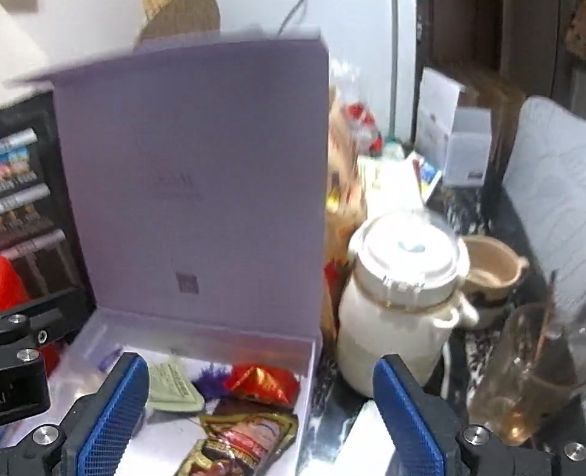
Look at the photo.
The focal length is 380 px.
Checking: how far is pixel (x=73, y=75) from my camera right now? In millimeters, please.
232 mm.
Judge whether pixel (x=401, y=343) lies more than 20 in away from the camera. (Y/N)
N
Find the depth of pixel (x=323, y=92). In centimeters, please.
About 22.1 cm from the camera.
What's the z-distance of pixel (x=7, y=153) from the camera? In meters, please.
Around 0.267 m.
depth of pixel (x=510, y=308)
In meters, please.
Its depth is about 0.405 m.
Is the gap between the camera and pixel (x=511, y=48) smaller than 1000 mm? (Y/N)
N
